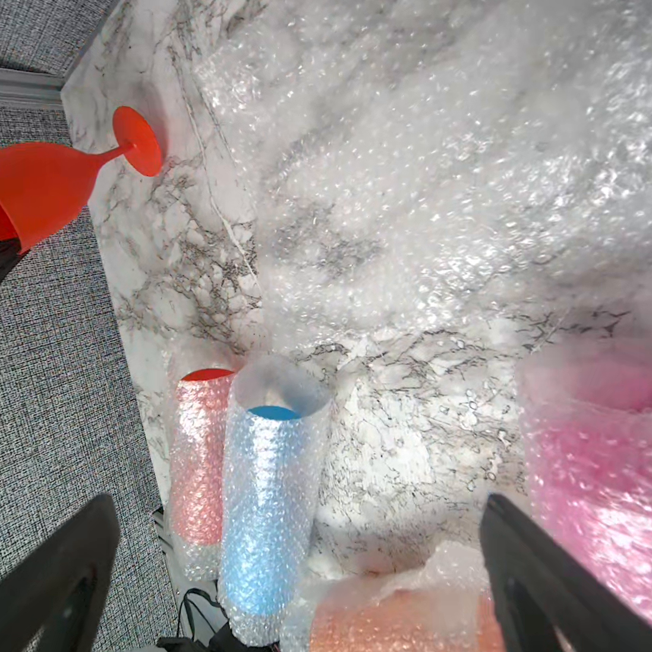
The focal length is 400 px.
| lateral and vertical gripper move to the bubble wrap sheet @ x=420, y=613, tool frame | Right by 0.079 metres, down by 0.211 metres. |
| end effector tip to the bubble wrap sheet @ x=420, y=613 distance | 0.243 metres. |
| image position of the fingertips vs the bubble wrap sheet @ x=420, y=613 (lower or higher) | Higher. |
